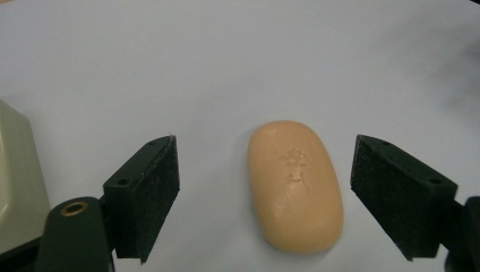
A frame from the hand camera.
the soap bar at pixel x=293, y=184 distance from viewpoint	15.0cm
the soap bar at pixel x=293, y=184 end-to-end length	8.7cm
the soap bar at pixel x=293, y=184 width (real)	5.4cm
